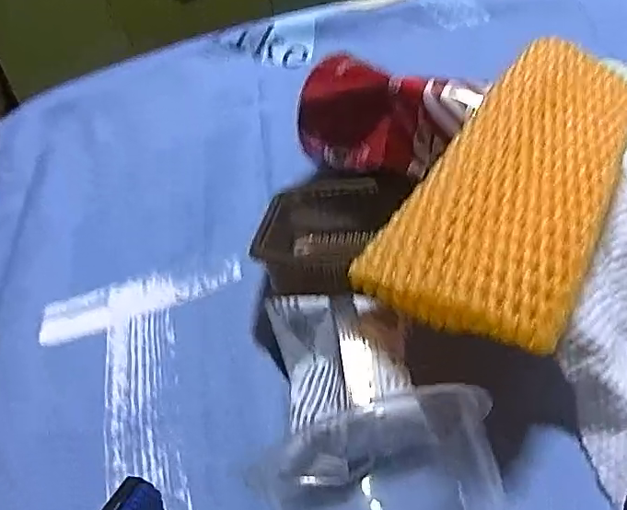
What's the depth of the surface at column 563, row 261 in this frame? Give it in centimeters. 16.2
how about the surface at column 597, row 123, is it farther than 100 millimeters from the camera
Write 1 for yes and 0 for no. 1
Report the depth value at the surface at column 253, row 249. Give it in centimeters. 23.0
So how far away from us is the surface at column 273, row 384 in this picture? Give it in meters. 0.228
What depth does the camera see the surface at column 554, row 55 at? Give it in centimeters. 20.9
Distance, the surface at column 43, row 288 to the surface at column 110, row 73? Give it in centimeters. 21.3
